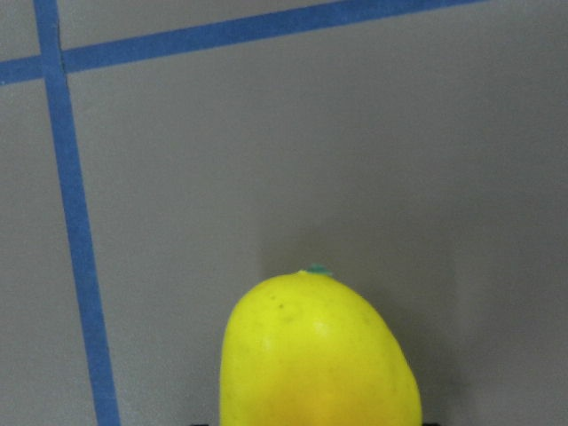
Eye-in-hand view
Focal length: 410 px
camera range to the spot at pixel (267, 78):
16.7 cm
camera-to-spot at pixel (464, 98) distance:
16.2 cm
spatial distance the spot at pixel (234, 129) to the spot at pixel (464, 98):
9.2 cm
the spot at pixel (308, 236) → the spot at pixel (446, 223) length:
5.5 cm
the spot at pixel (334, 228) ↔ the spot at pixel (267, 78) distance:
6.7 cm
